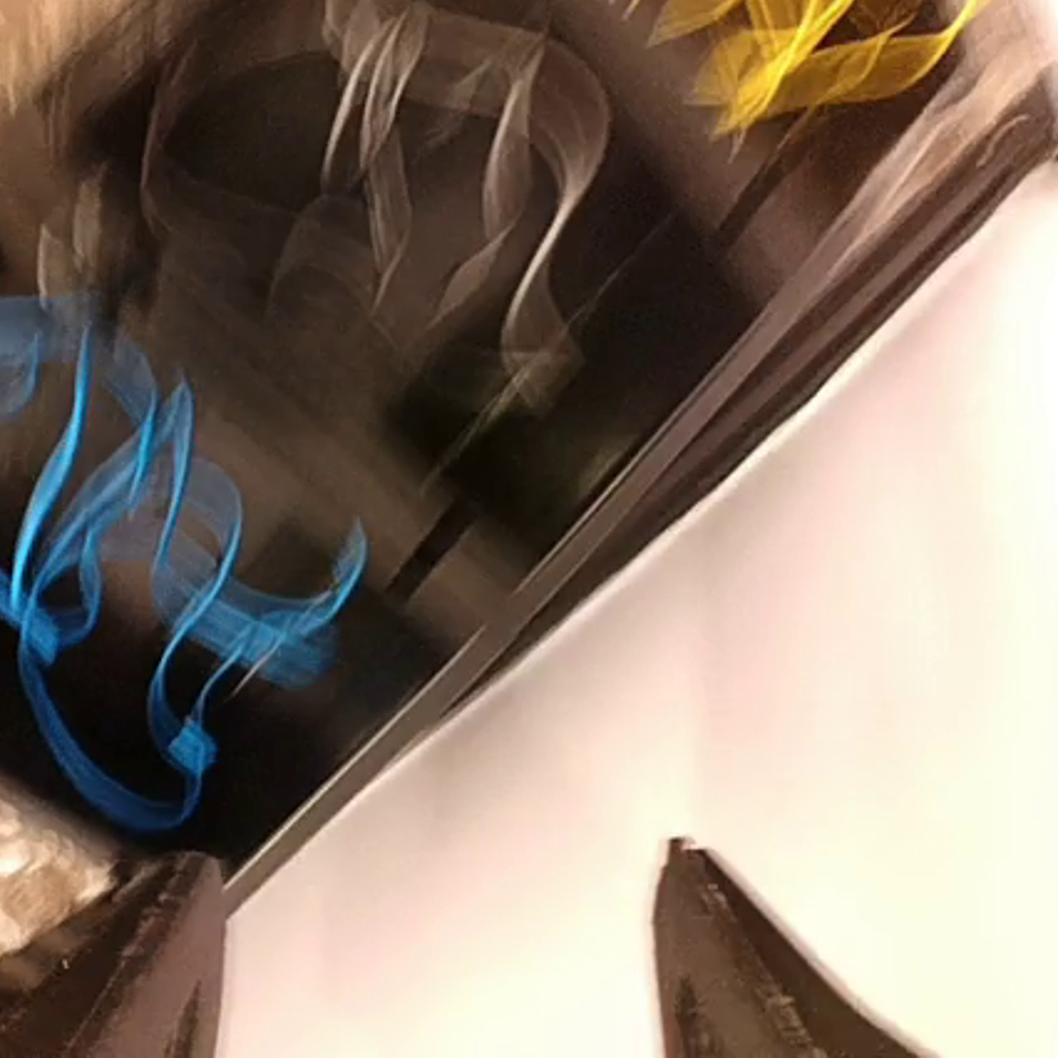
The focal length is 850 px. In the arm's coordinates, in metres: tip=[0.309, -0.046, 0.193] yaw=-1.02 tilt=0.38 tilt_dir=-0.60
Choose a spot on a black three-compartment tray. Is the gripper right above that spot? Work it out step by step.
Black three-compartment tray: at (152, 187)
Spot straight below the gripper: (236, 476)
Gap right in the image ~ -0.019 m
Gap up in the image ~ 0.088 m
Image right, in the arm's axes = (cos(yaw), sin(yaw)) = (cos(-1.02), sin(-1.02)) = (0.523, -0.852)
Image up, in the arm's axes = (-sin(yaw), cos(yaw)) = (0.852, 0.523)
Move = gap right * image right + gap up * image up = -0.019 * (0.523, -0.852) + 0.088 * (0.852, 0.523) = (0.065, 0.062) m
New position = tip + move = (0.309, -0.046) + (0.065, 0.062) = (0.374, 0.016) m
Distance to move = sqrt(0.065**2 + 0.062**2) = 0.090 m
Lined up (within 0.02 m)? 0.090 >= 0.02, so no
